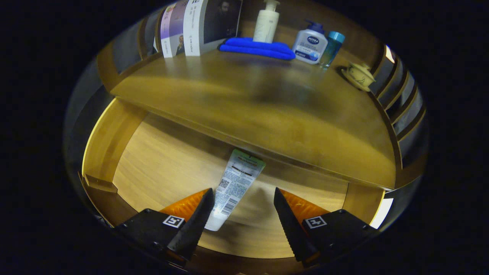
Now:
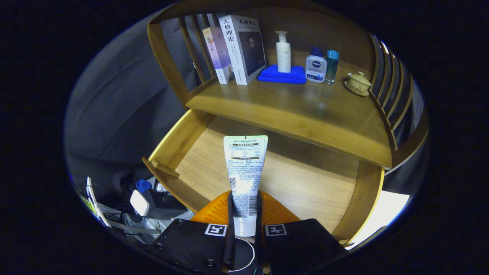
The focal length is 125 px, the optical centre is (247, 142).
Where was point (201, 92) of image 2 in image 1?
[135, 71]
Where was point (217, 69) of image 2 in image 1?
[163, 39]
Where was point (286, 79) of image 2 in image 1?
[265, 50]
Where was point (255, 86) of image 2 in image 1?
[213, 58]
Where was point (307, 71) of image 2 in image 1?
[297, 47]
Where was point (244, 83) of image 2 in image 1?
[196, 53]
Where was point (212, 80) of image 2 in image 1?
[156, 55]
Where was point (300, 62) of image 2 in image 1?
[286, 39]
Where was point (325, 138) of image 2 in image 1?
[336, 164]
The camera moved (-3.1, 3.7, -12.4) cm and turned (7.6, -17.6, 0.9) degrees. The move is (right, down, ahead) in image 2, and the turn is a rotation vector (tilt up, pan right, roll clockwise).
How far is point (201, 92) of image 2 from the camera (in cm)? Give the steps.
In image 1: (135, 71)
Lens distortion: too large to triangulate
Estimated depth ≈ 33.8 cm
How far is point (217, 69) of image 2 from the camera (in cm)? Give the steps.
In image 1: (163, 39)
Lens distortion: too large to triangulate
Estimated depth ≈ 29.3 cm
